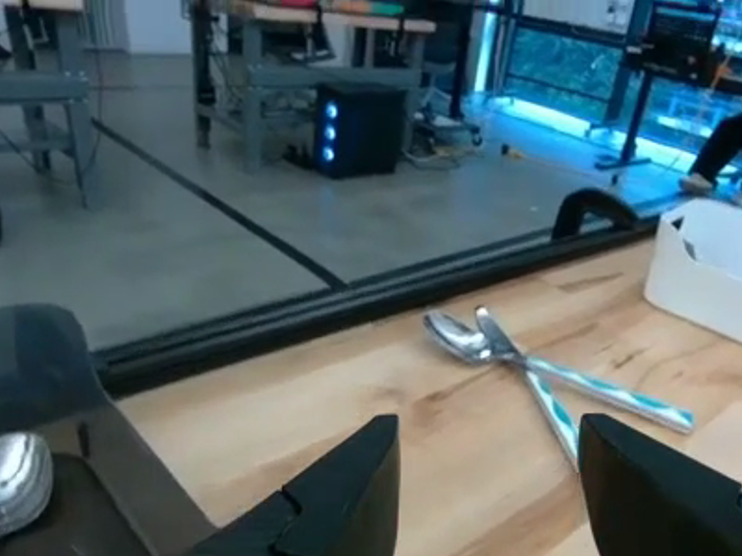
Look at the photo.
Along where the gripper points, the separation between its tips and the spoon @ (4, 492) is thirteen centimetres.
To line up with the spoon @ (4, 492), the gripper must shift left.
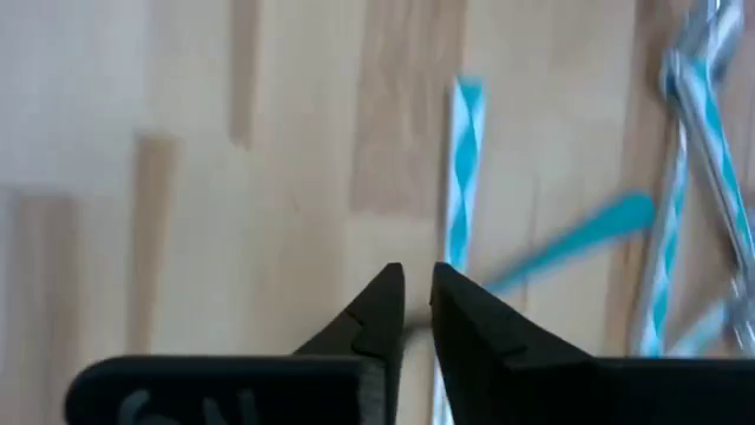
Along where the gripper points, the separation between its tips and the plain teal handle @ (625, 217) is eight centimetres.
To line up with the plain teal handle @ (625, 217), the gripper must shift right.
